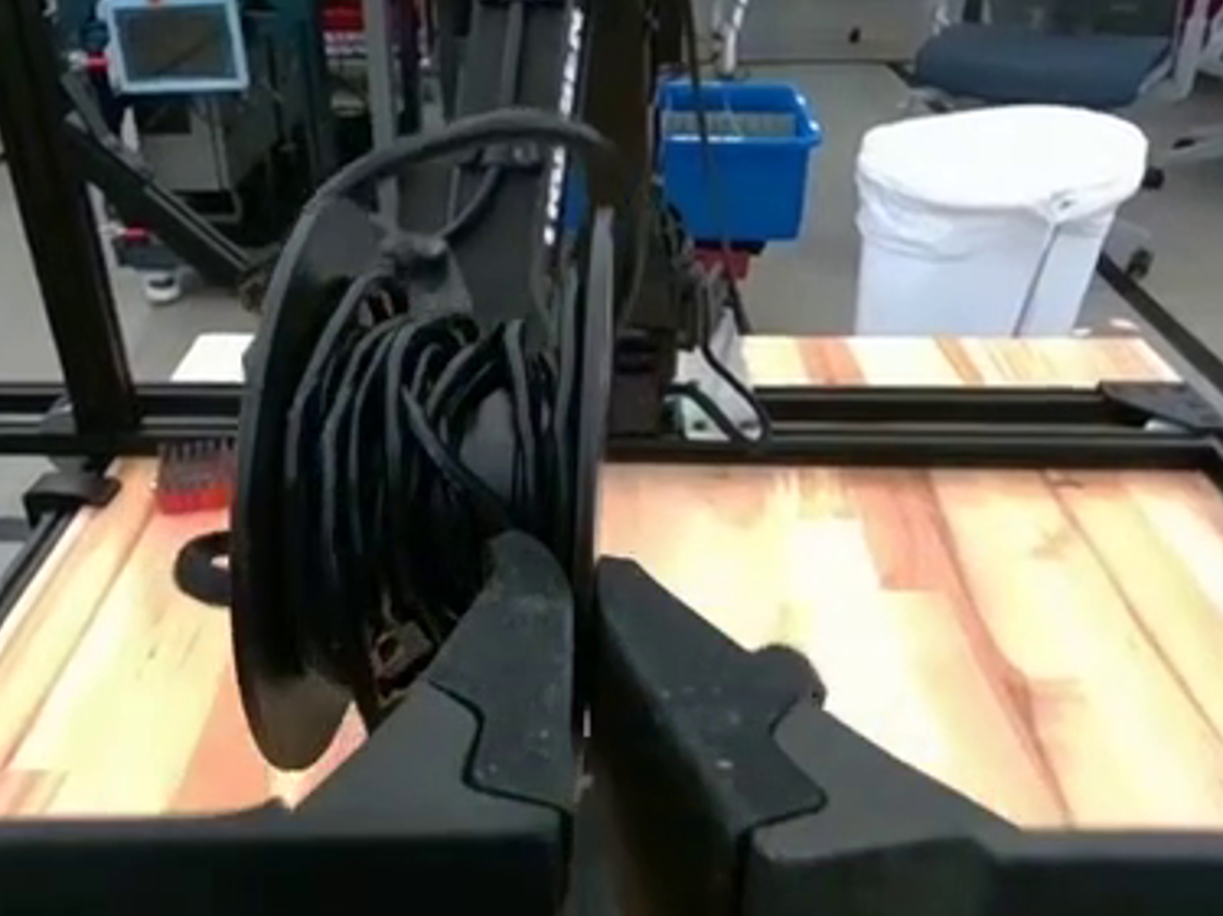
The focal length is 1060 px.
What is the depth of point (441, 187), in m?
0.391
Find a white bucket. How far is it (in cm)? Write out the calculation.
Position in the image: (989, 184)
Edges: (859, 221), (1110, 221)
Apparent size = 1110 - 859 = 251 px
Physical size: about 38.2 cm
Depth = focal length * physical size / apparent size = 1060 * 38.2 / 251 = 161.3 cm
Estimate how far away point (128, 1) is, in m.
2.246
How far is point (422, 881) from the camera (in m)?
0.035
